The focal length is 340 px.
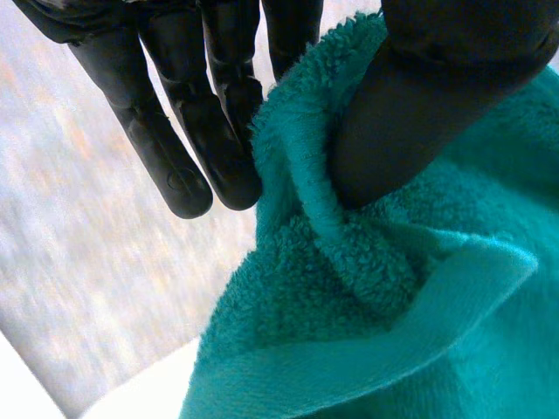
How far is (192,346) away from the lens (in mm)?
669

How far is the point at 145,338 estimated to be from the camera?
649 mm

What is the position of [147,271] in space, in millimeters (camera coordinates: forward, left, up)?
(643, 251, -111)

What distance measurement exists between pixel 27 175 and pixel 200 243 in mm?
314

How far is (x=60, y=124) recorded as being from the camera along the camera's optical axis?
0.588 m

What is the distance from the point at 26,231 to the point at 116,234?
0.465 ft

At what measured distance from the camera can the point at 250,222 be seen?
2.293ft

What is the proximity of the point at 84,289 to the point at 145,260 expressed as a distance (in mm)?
115

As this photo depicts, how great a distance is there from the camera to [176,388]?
571mm

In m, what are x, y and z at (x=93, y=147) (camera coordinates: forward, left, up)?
(0.606, 0.333, 0.115)

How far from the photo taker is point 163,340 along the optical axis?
0.659m

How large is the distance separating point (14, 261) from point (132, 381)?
0.301 meters

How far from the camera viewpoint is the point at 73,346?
61.3 centimetres

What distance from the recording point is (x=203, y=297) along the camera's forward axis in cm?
67.8

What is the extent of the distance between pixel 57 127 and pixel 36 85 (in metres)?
0.074

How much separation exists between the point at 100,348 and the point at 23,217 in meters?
0.269

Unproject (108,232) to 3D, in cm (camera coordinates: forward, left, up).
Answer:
(62.0, 31.2, -3.7)

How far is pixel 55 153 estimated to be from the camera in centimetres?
58.9
